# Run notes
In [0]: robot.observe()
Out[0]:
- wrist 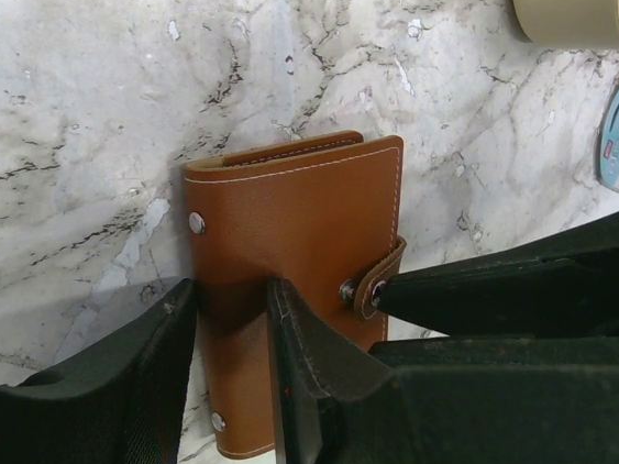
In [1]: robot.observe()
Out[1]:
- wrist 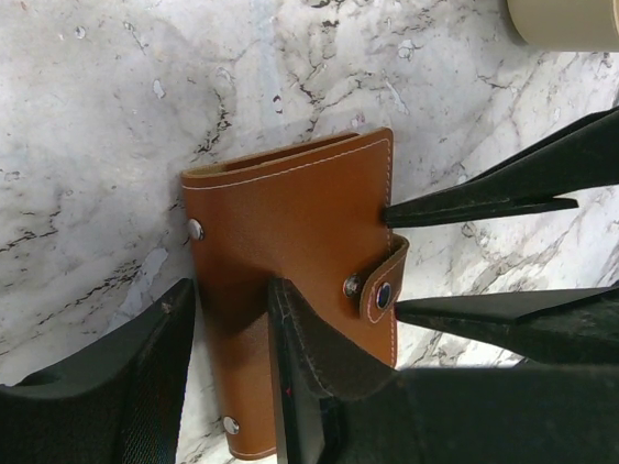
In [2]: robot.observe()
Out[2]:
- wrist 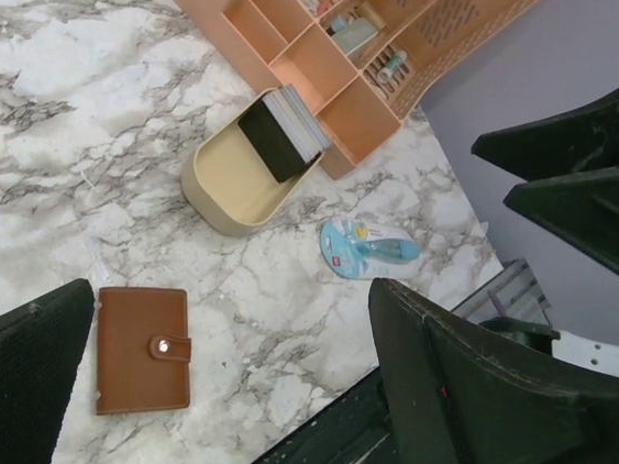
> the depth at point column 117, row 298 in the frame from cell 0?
13.3 cm
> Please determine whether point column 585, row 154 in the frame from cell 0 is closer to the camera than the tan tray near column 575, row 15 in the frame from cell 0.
no
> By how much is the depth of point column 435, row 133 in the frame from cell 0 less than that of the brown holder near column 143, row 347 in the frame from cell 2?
18.3 cm
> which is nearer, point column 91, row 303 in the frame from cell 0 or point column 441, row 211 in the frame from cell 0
point column 91, row 303 in the frame from cell 0
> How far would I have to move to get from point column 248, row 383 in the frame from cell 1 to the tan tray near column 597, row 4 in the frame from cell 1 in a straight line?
18.1 cm
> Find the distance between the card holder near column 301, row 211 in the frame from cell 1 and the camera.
14.9 cm
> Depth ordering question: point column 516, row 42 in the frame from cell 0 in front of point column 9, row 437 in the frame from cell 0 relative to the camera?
no
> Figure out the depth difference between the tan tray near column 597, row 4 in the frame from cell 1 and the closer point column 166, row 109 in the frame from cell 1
5.3 cm
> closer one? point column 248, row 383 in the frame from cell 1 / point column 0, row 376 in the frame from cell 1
point column 0, row 376 in the frame from cell 1
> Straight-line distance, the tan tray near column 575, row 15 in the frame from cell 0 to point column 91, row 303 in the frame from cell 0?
20.7 cm
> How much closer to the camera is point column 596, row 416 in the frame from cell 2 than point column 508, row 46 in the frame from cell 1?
16.4 cm
